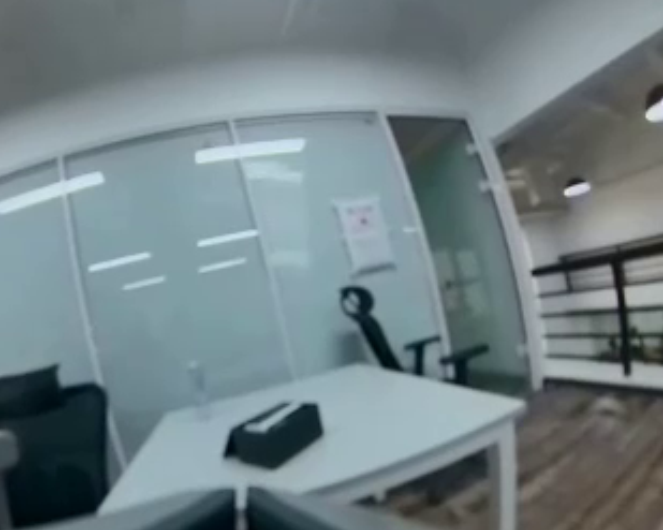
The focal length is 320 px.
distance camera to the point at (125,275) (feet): 5.1
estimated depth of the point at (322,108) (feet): 7.3
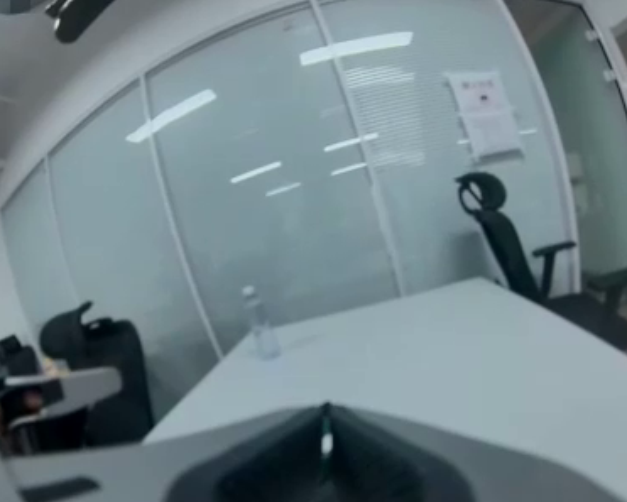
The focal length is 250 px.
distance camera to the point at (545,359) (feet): 1.1
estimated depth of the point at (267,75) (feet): 4.0
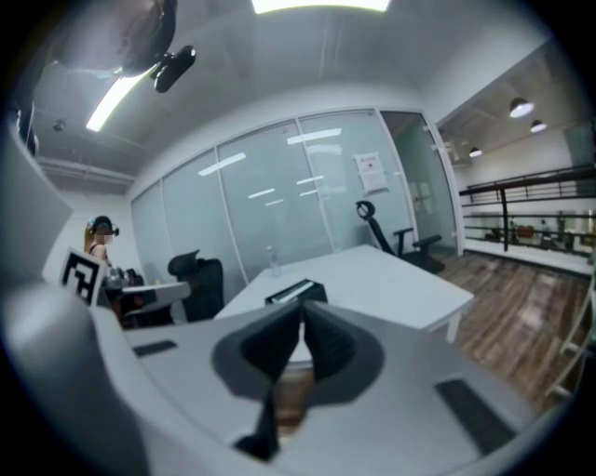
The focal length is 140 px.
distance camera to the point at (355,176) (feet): 4.8
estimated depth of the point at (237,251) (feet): 5.1
